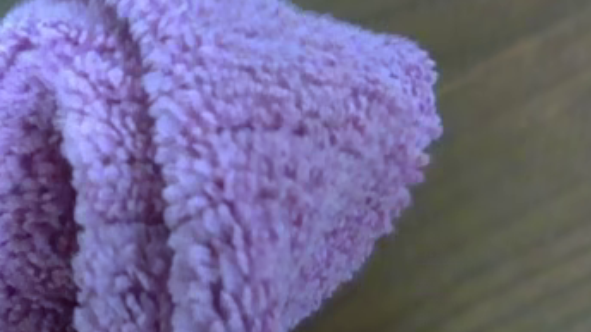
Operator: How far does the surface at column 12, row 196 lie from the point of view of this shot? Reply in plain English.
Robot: I'd estimate 7.2 centimeters.
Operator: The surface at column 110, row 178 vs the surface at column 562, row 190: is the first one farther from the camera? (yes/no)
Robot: No.
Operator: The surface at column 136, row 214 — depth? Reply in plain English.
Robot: Depth: 6.8 centimeters.
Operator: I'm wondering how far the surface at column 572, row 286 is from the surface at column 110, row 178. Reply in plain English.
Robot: About 9.6 centimeters.
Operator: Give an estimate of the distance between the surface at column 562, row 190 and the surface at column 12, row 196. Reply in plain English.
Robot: roughly 10.6 centimeters
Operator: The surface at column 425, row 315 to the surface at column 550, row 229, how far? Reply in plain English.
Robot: Around 3.0 centimeters, point to point.
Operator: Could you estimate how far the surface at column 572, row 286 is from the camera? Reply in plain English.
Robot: I'd estimate 12.0 centimeters.
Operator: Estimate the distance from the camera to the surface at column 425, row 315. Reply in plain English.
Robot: About 12.0 centimeters.
